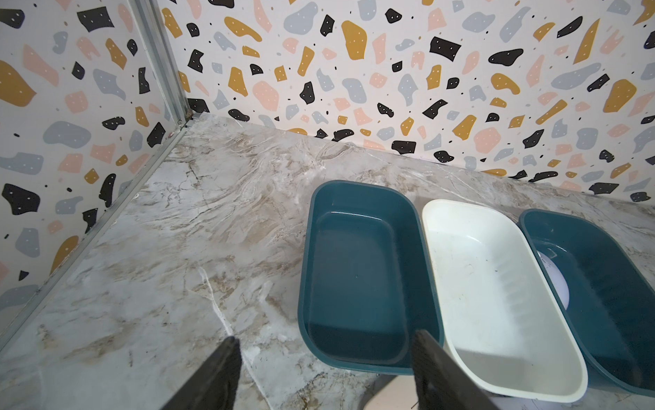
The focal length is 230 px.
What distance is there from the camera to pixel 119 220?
345 mm

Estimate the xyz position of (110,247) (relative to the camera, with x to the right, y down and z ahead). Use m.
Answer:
(-0.305, 0.055, 0.319)

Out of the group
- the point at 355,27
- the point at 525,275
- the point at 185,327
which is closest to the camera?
the point at 185,327

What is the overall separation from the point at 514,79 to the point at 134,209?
0.683 m

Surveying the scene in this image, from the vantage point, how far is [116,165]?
0.409 m

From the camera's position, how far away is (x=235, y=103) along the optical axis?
0.526m

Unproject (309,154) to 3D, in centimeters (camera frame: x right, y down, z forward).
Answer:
(-3.8, -9.8, 49.9)

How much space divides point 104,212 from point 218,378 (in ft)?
1.583

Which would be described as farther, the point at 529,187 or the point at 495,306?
the point at 529,187

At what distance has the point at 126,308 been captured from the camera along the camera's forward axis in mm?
277

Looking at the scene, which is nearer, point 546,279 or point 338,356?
point 338,356

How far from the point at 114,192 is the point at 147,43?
0.261 meters

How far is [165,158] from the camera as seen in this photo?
432 millimetres

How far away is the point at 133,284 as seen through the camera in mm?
295

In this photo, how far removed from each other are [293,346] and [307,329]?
2.5 cm

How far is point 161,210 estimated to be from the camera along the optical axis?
1.202 feet

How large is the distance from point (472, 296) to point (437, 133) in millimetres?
327

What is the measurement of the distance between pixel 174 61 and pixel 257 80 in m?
0.166

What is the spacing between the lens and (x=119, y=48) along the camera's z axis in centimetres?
38.6

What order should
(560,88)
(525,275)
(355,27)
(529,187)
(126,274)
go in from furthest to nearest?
(529,187) > (560,88) > (355,27) > (525,275) > (126,274)

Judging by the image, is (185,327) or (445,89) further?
(445,89)

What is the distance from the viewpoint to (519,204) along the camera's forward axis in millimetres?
504

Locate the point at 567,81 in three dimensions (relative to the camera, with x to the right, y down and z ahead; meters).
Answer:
(0.426, -0.204, 0.434)
